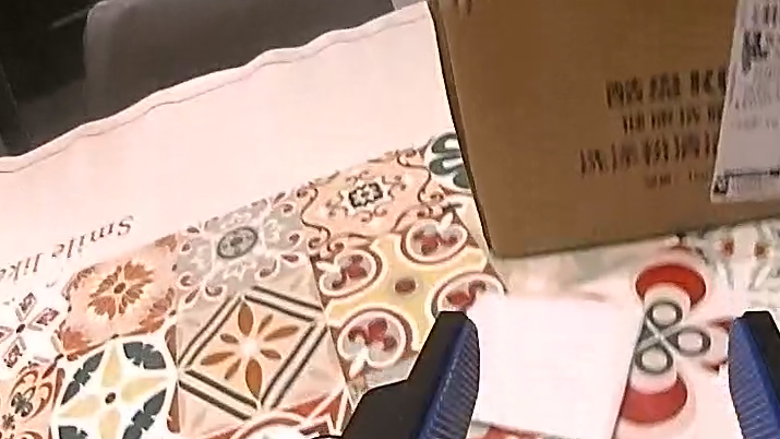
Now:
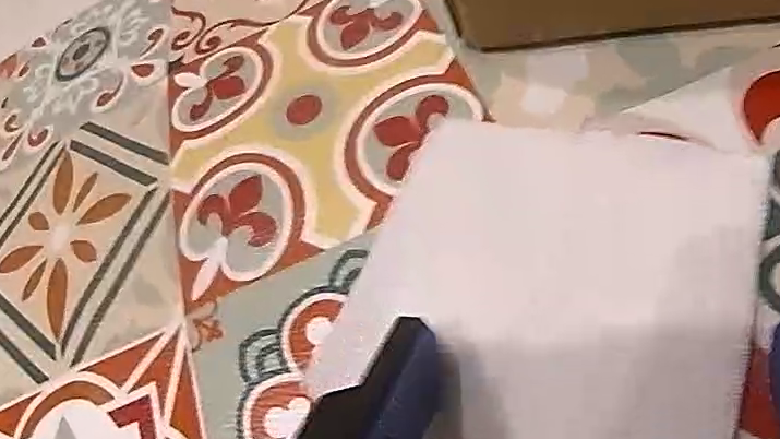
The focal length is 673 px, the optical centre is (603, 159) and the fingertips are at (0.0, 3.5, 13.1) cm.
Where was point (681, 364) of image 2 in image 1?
[594, 393]
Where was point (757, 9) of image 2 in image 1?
[649, 230]
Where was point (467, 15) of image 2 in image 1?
[494, 239]
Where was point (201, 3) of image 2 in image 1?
[323, 220]
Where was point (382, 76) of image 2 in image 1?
[448, 270]
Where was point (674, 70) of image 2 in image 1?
[600, 267]
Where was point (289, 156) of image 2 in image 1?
[400, 310]
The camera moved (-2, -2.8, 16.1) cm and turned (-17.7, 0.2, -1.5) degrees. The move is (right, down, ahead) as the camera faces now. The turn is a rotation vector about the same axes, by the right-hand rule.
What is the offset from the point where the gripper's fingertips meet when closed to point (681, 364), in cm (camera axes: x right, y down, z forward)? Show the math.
In image 1: (594, 393)
Lens distortion: small
Without the rotation = (594, 393) rotated by (17.7, -0.2, 1.5) degrees = (589, 176)
Parallax in y = 176 − 364 = -188 px
Pixels from centre = 176 − 159 = 17 px
Depth = (focal length × move down − pixels from centre × move ahead) / parallax = (673 × (-2.8) − 17 × 16.1) / (-188) = (-1884.4 − 273.7) / (-188) = -2158.1 / (-188) = 11.5 cm
Right of the camera ≈ 1.4 cm
Down from the camera ≈ 3.6 cm
Offset = (right, down, depth) − fingertips = (1.4, 3.6, 11.5) − (0.0, 3.5, 13.1) = (1.4, 0.1, -1.6) cm
Between the fingers? yes
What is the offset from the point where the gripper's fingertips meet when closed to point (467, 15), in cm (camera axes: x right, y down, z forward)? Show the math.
In image 1: (494, 239)
Lens distortion: too large to triangulate
Depth ≈ 16.9 cm
Right of the camera = (x − centre x) × depth / focal length = (467 − 603) × 16.9 / 673 = -3.4 cm
Down from the camera = (y − centre y) × depth / focal length = (15 − 159) × 16.9 / 673 = -3.6 cm
Offset = (right, down, depth) − fingertips = (-3.4, -3.6, 16.9) − (0.0, 3.5, 13.1) = (-3.4, -7.1, 3.8) cm
Between the fingers? no
